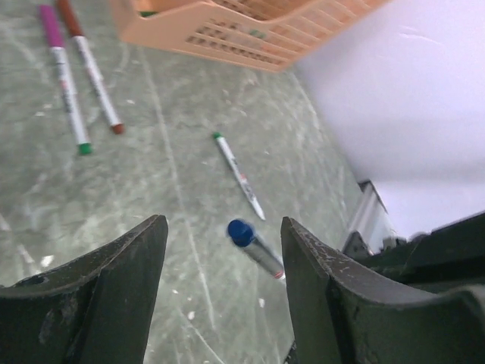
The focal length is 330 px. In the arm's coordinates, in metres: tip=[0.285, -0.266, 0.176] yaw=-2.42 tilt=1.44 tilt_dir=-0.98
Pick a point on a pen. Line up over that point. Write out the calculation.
Pen: at (218, 136)
Where the gripper would land: (79, 278)
Offset right in the image ≈ 0.125 m
Offset up in the image ≈ 0.196 m
Image right, in the arm's axes = (cos(yaw), sin(yaw)) = (cos(-2.42), sin(-2.42)) = (-0.751, -0.661)
Image up, in the arm's axes = (-sin(yaw), cos(yaw)) = (0.661, -0.751)
Move = offset right × image right + offset up × image up = 0.125 × (-0.751, -0.661) + 0.196 × (0.661, -0.751) = (0.036, -0.230) m
New position = tip + move = (0.285, -0.266) + (0.036, -0.230) = (0.321, -0.496) m
Distance to move = √(0.036² + (-0.230)²) = 0.233 m
Already lined up (within 0.02 m)? 0.233 ≥ 0.02, so no
